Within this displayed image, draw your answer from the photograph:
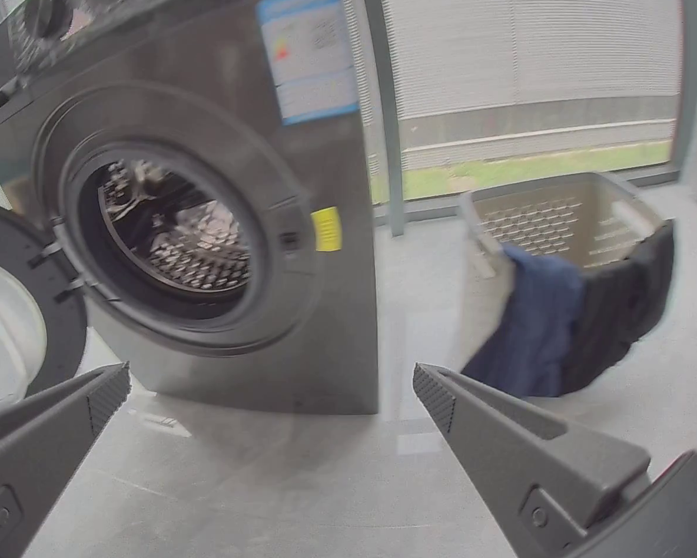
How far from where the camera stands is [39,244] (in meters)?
0.311

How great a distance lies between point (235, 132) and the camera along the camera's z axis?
255 millimetres

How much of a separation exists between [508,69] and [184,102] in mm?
1107

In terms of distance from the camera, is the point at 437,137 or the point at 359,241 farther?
the point at 437,137

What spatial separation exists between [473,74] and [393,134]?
1.275 feet

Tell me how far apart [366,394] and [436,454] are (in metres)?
0.191

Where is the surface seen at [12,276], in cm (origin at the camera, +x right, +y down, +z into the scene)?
(-49.7, 2.8, 28.9)

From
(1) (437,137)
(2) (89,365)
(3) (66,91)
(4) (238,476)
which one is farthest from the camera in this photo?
(1) (437,137)

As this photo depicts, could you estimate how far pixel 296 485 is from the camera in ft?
1.829

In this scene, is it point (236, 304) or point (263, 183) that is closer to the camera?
point (263, 183)

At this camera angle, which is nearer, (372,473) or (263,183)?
(263,183)

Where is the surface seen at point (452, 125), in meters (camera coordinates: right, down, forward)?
(0.395, -0.517, 1.010)

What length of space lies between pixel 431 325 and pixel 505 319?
14.84 inches

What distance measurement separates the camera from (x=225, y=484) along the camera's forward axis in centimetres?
55.1

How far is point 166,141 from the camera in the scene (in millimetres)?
259

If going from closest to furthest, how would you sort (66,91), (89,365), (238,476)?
(66,91) → (238,476) → (89,365)

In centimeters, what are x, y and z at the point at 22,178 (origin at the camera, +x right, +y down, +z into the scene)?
(-47.7, -12.8, 26.9)

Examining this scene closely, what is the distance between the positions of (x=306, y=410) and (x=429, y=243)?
0.684 meters

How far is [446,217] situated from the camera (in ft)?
3.826

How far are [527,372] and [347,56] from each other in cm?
50.3

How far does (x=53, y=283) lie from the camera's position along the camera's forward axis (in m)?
0.347

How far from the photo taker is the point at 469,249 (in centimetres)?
57.0

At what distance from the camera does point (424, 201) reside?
3.884 ft
